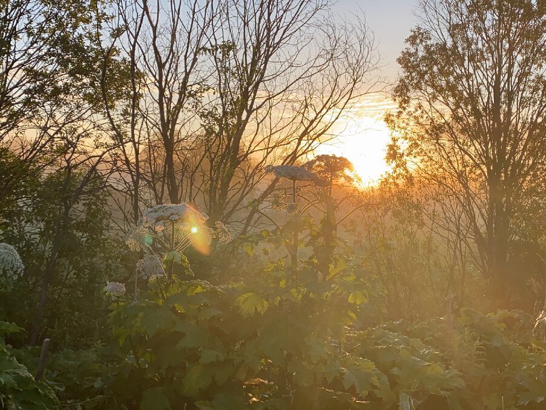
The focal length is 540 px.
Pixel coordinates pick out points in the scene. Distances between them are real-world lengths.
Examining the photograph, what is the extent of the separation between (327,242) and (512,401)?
2244 millimetres

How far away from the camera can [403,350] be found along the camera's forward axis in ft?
15.8

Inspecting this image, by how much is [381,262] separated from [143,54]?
7183 mm

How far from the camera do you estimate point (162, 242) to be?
15.9 feet

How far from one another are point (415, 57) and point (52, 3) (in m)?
8.51

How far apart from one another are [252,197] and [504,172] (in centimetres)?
616

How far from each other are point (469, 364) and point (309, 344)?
6.77 ft

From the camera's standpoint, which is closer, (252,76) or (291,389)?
(291,389)

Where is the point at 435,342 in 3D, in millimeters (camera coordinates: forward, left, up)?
(6014, -1812, -1531)

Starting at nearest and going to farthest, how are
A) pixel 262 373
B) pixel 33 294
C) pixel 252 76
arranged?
pixel 262 373 → pixel 33 294 → pixel 252 76

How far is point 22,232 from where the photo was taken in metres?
8.22

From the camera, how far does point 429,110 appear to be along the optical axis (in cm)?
1367

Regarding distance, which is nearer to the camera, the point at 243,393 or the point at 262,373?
the point at 243,393

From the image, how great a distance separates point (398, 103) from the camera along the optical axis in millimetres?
13866

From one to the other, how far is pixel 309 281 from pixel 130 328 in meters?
1.38

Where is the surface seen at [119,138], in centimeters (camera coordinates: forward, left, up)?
(1045, 293, 127)

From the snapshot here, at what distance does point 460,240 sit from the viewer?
44.7 feet

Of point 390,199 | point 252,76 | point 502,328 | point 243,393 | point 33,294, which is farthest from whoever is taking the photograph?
point 390,199

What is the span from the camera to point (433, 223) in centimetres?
1388

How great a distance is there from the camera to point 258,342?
13.2ft

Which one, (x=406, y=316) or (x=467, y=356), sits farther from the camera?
(x=406, y=316)

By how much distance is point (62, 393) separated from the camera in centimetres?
458

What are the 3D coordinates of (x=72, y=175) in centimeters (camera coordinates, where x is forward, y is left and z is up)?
(880, 321, 48)
